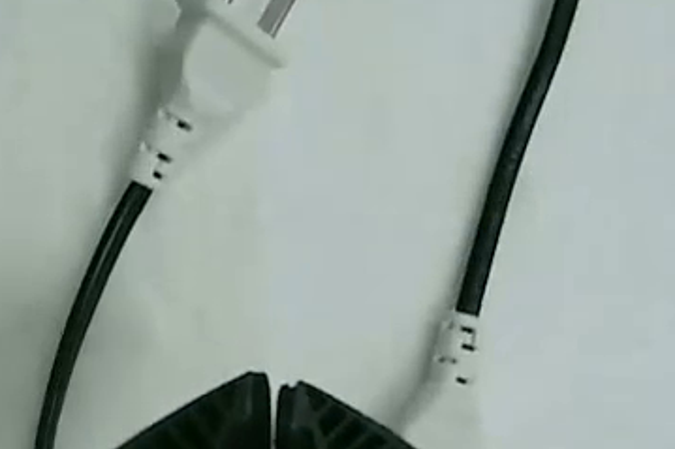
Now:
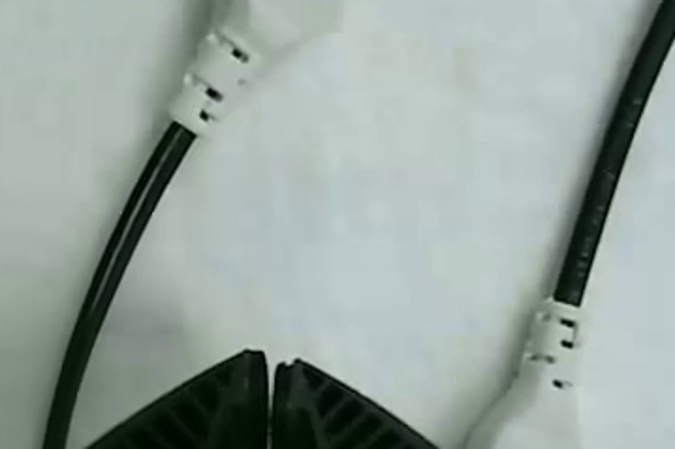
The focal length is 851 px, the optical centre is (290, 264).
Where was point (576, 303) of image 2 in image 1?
[474, 313]
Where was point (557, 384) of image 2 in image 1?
[460, 380]
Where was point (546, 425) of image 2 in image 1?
[453, 415]
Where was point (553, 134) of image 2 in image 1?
[450, 172]
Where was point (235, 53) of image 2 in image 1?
[180, 124]
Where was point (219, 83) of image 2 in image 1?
[167, 149]
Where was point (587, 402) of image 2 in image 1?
[486, 396]
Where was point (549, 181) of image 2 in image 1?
[448, 211]
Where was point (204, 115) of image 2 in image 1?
[157, 174]
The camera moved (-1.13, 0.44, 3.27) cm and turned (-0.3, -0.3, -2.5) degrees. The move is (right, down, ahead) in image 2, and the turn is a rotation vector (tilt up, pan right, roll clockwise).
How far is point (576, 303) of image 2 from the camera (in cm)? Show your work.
In image 1: (474, 313)
Lens distortion: small
Without the rotation = (474, 313) rotated by (0.3, 0.3, 2.5) degrees = (476, 317)
Disparity in x = 476 - 576 = -100 px
Pixels from centre = 476 - 290 = 186 px
Depth = (focal length * move right - pixels from centre * move ahead) / disparity = (851 * (-1.13) - 186 * 3.27) / (-100) = (-961.63 - 608.22) / (-100) = -1569.85 / (-100) = 15.7 cm
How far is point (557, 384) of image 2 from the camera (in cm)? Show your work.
In image 1: (460, 380)
Lens distortion: small
Without the rotation = (460, 380) rotated by (0.3, 0.3, 2.5) degrees = (459, 383)
Disparity in x = 459 - 557 = -98 px
Pixels from centre = 459 - 290 = 169 px
Depth = (focal length * move right - pixels from centre * move ahead) / disparity = (851 * (-1.13) - 169 * 3.27) / (-98) = (-961.63 - 552.63) / (-98) = -1514.26 / (-98) = 15.5 cm
